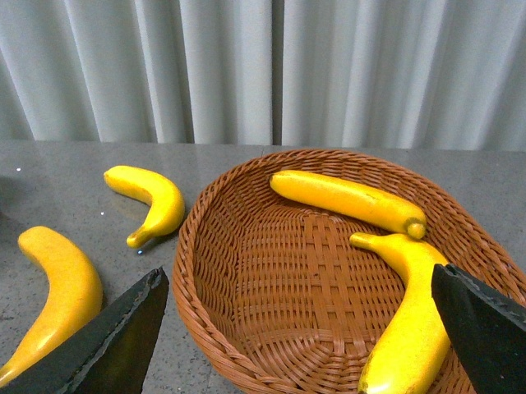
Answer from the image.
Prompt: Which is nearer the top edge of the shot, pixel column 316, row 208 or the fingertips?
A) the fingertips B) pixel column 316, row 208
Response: B

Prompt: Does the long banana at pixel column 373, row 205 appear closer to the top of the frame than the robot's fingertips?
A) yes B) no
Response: A

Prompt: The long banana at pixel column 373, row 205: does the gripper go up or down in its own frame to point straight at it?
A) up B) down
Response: B

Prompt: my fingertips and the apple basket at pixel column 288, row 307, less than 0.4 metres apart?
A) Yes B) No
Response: A

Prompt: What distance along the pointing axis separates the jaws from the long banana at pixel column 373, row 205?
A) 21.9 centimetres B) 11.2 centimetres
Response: A

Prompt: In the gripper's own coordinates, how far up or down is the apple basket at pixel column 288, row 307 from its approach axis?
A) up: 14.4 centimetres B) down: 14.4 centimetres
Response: B

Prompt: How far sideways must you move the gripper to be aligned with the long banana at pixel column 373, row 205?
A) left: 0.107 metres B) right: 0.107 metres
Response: B

